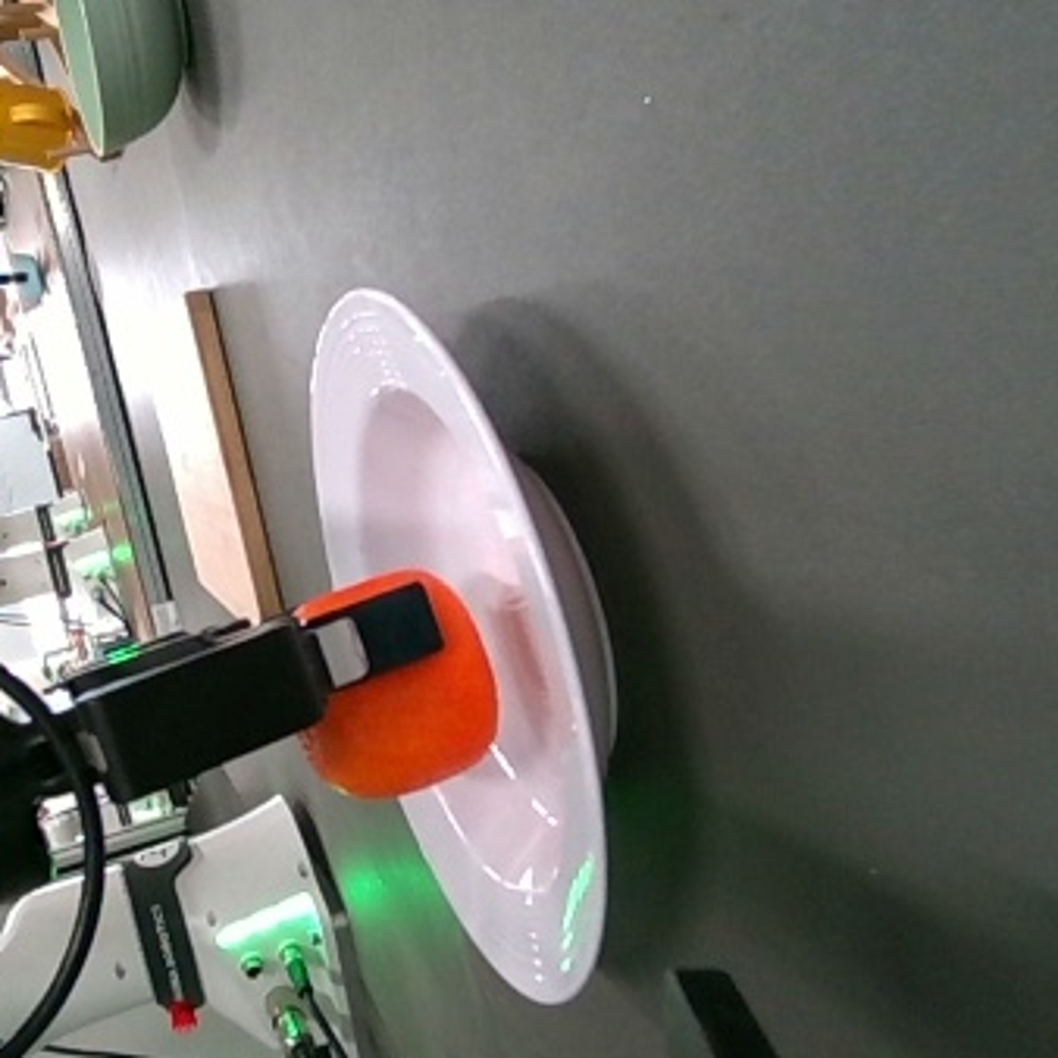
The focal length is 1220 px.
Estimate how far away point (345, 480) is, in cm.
43.5
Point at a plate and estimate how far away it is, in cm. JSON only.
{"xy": [424, 486], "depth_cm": 40.7}
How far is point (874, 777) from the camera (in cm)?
23.0
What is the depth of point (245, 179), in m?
0.602
